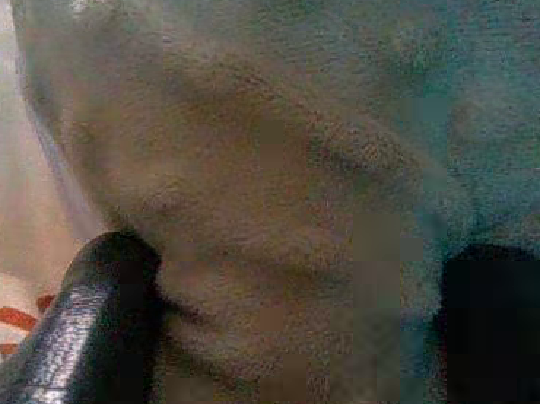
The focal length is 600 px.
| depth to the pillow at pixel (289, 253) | 7.2 cm. |
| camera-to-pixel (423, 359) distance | 7.8 cm. |
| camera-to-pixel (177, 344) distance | 7.8 cm. |
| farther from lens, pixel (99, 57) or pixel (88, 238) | Pixel (88, 238). |
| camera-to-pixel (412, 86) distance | 7.8 cm. |
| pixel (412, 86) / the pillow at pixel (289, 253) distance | 2.7 cm. |
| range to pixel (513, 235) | 8.6 cm. |
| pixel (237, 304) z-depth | 7.4 cm. |
